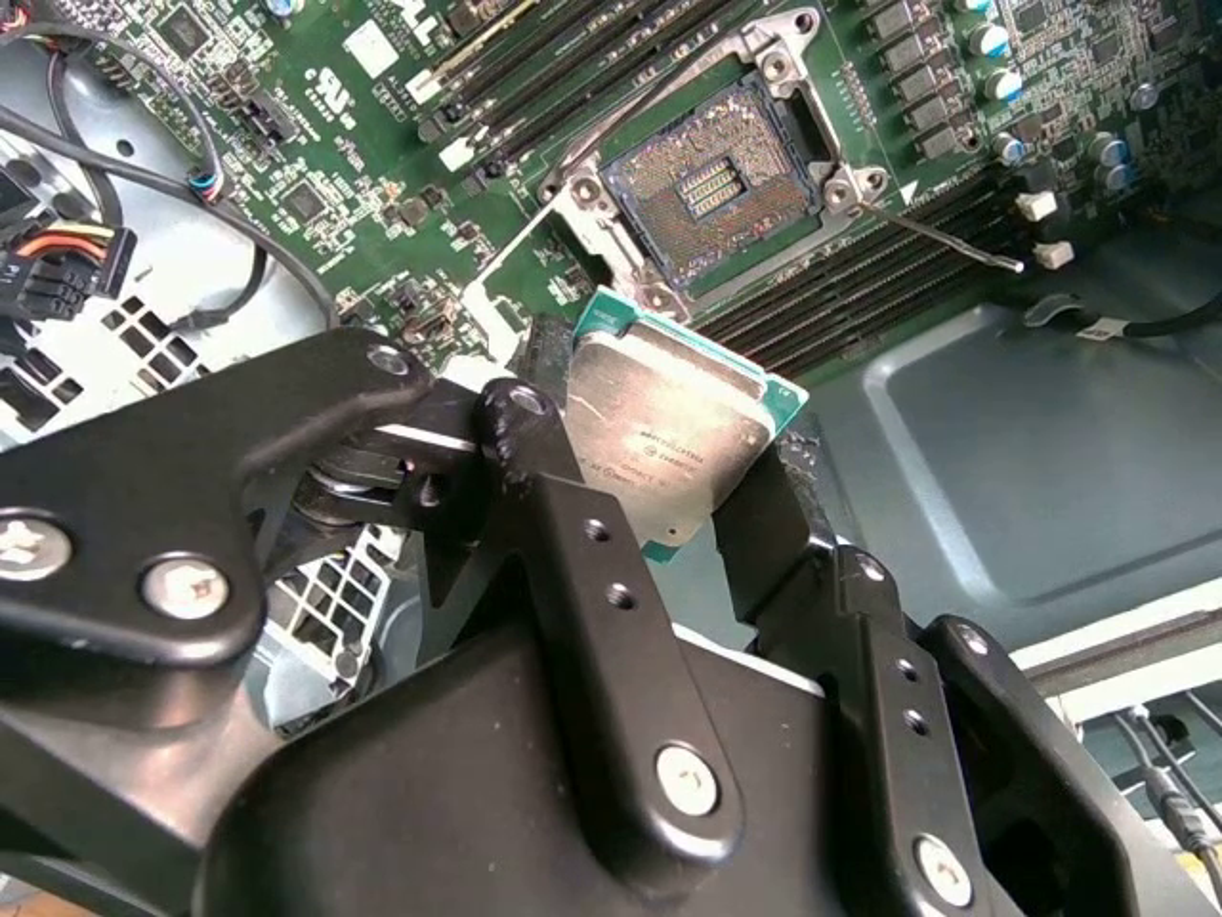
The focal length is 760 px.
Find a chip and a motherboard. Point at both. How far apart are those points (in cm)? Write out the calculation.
Chip: at (718, 180), depth ≈ 25.2 cm
Motherboard: at (472, 163), depth ≈ 24.8 cm
Gap in the image plane ≈ 8.2 cm
Depth gap = 25.2 − 24.8 = 0.4 cm
Distance = √(gap in the image plane² + depth gap²) = √(8.2² + 0.4²) = 8.2 cm
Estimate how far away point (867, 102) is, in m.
0.239
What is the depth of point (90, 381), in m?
0.256
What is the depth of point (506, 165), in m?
0.250
